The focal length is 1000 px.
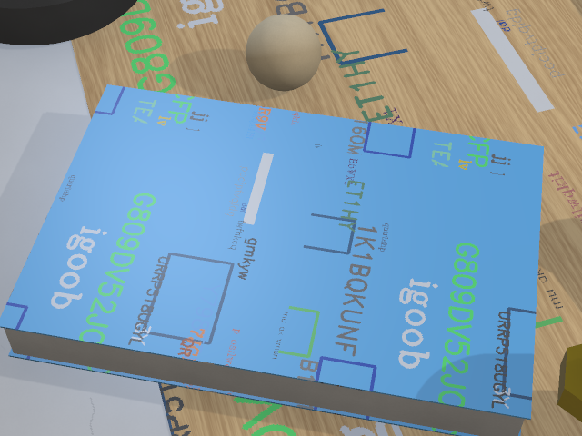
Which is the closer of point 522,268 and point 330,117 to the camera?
point 522,268

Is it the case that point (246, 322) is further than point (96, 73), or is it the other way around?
point (96, 73)

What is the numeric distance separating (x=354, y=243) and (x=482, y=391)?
9.4cm

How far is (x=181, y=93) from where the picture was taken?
573mm

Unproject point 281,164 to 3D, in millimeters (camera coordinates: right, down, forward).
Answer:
(-5, -27, 503)

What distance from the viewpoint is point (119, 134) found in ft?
1.691

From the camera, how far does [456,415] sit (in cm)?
42.5

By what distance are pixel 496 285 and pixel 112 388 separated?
181 millimetres

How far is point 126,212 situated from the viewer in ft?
1.582

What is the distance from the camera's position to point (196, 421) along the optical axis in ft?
1.442

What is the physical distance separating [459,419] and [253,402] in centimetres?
9.1

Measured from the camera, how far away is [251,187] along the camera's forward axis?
0.493 metres

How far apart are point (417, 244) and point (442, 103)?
12.8cm

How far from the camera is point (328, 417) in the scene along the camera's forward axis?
0.441 m

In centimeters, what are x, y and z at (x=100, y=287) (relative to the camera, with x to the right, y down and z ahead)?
(-8.7, 3.2, 45.4)

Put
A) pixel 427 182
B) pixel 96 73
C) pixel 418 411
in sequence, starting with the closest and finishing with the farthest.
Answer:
pixel 418 411 < pixel 427 182 < pixel 96 73

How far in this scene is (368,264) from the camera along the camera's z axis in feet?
1.519
